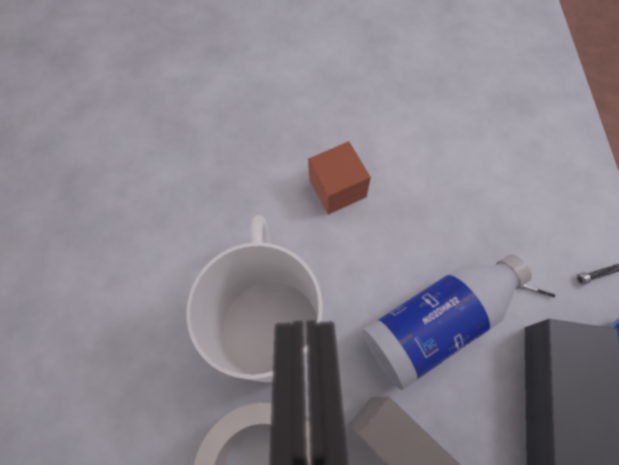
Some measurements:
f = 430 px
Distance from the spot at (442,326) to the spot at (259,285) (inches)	7 in
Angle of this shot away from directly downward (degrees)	21 degrees
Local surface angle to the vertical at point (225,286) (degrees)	1 degree
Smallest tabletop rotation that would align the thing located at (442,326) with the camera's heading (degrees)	63 degrees
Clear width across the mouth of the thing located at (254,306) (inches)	4 in
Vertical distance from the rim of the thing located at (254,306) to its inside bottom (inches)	4 in
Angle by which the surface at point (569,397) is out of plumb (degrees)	90 degrees
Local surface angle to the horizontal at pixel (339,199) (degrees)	90 degrees
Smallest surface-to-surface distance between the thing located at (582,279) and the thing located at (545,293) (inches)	1 in
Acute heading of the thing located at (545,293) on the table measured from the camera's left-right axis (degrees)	20 degrees
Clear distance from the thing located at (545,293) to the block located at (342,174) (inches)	7 in
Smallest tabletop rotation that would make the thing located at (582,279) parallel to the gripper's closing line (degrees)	15 degrees
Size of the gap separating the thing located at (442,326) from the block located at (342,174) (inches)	5 in
